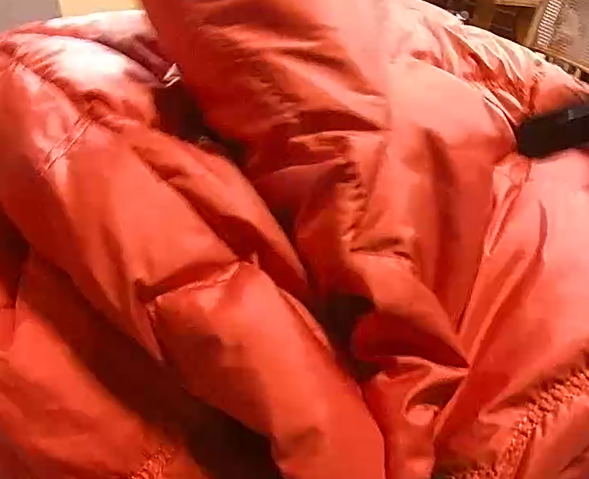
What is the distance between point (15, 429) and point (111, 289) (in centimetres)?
4.2

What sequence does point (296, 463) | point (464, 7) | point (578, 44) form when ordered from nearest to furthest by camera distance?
point (296, 463) < point (578, 44) < point (464, 7)

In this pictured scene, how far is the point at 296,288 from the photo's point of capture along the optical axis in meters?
0.094

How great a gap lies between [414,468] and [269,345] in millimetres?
40

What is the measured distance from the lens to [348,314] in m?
0.095

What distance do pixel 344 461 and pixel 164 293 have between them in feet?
0.144

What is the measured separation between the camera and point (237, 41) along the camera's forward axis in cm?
9.2

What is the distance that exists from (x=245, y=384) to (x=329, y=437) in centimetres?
1.8

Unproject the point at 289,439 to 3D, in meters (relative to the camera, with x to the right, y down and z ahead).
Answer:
(-0.001, 0.034, 0.078)

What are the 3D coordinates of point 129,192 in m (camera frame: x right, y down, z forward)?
(-0.030, -0.010, 0.085)

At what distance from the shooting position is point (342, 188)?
93 millimetres

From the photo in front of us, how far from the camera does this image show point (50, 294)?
95 mm

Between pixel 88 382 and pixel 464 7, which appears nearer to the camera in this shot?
pixel 88 382

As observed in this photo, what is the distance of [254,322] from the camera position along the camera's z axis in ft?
0.265

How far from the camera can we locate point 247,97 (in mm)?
95

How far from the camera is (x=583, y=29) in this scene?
144.6cm

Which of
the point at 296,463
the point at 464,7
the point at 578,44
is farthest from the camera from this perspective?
the point at 464,7

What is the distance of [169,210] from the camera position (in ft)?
0.285

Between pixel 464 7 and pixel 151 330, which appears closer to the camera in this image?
pixel 151 330

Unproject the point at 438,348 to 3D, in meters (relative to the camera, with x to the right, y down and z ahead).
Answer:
(0.029, 0.022, 0.093)

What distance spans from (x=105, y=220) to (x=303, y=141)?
1.59 inches

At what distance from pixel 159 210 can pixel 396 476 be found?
6.9 centimetres
